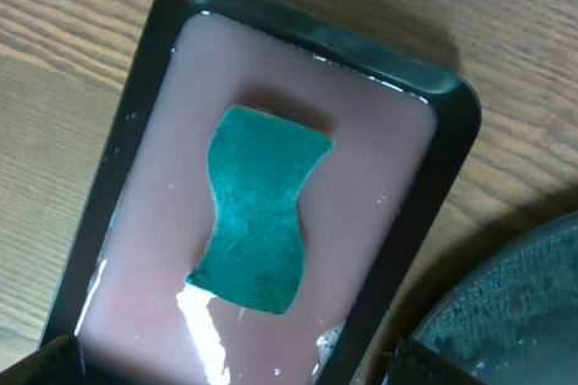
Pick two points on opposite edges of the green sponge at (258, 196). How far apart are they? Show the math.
Actual size ≈ 11.3 cm
Endpoints: (235, 303), (276, 118)
Size in the image = sqrt((276 - 235)^2 + (303 - 118)^2) = 189 px
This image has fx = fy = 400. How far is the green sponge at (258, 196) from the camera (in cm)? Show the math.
Distance from the camera = focal length * actual size / size in the image = 400 * 11.3 / 189 = 23.9 cm
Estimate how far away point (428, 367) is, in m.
0.078
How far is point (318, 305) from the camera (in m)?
0.272
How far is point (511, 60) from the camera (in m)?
0.241
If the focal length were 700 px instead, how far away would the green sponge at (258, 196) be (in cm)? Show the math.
Distance from the camera = focal length * actual size / size in the image = 700 * 11.3 / 189 = 41.9 cm
